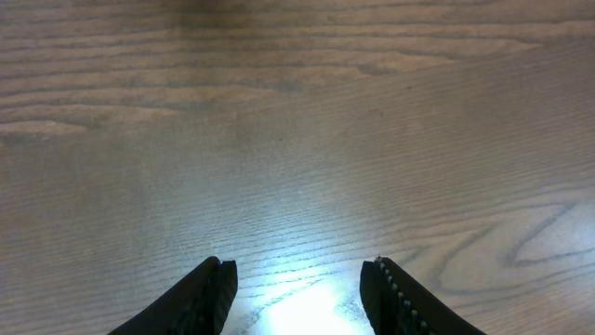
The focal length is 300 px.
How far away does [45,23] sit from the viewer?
0.757 feet

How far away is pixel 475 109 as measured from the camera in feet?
1.025

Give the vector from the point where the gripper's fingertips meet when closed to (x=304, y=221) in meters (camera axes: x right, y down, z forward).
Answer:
(0.005, 0.017, 0.193)

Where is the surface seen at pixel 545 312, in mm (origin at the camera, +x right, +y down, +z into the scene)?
(293, 172, 357)

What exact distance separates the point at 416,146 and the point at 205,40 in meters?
0.221

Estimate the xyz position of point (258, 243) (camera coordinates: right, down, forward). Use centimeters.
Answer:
(-3.8, 7.0, 28.1)

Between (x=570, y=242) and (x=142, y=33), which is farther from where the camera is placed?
(x=570, y=242)

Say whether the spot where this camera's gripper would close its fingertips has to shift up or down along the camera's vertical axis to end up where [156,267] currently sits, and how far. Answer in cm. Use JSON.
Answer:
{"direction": "down", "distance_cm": 5.4}

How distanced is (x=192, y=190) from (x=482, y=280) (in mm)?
325

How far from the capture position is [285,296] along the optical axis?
29.2cm

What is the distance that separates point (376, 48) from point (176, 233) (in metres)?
0.250

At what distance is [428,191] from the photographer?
12.23 inches

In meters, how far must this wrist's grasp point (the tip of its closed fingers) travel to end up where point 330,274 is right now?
0.218

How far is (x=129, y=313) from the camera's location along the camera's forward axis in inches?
10.40

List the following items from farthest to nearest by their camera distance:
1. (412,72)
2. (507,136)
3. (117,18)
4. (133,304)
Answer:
(507,136)
(412,72)
(133,304)
(117,18)

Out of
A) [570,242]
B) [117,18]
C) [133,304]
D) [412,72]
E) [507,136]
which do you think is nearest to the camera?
[117,18]

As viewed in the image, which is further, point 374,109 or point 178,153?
point 374,109

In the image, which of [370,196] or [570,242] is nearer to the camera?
[370,196]

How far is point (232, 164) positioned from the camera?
0.270 m

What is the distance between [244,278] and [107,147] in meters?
0.165

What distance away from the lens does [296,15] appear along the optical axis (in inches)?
10.52

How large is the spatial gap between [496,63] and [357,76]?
0.156 meters

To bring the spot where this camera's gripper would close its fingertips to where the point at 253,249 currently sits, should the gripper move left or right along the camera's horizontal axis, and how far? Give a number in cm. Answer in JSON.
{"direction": "left", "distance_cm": 4.2}

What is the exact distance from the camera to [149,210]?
0.259 meters

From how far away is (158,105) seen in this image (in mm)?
253

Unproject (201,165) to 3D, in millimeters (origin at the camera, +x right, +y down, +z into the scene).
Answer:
(-86, -2, 264)

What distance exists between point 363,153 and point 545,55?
233 millimetres
